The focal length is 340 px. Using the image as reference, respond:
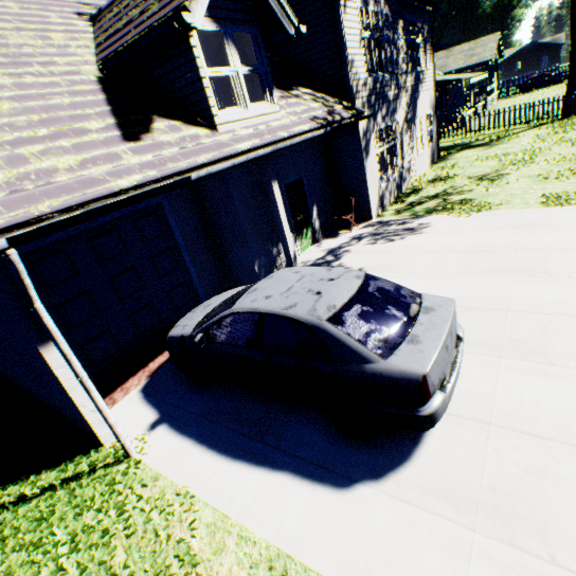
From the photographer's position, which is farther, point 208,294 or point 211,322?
point 208,294

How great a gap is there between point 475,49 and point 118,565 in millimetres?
46013

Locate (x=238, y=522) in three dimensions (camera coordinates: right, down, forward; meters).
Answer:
(-0.54, 2.55, 3.71)

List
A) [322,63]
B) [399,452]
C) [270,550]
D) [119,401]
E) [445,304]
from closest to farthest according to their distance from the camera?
[270,550], [399,452], [445,304], [119,401], [322,63]

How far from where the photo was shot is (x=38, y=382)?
569cm

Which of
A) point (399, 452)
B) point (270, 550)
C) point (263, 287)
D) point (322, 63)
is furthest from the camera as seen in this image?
point (322, 63)

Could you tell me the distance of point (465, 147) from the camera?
772 inches

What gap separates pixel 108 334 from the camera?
7.17 metres

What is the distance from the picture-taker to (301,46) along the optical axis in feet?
33.9

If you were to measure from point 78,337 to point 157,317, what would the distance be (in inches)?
68.2

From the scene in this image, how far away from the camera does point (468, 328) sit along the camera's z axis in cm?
555

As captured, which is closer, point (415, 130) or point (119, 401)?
point (119, 401)

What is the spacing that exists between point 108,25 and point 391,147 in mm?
9927

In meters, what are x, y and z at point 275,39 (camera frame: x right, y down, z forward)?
(-0.26, -5.34, 7.24)

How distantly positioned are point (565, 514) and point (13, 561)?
19.0 ft

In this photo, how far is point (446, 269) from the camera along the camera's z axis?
7.47 m

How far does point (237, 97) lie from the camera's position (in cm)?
697

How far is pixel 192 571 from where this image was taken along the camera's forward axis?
338 centimetres

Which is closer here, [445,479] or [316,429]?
[445,479]

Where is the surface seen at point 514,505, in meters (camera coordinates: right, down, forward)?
(2.11, 2.03, 3.19)

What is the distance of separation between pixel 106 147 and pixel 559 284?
7.75 metres

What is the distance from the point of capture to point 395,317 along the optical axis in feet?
13.5

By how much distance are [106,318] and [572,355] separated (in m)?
8.05
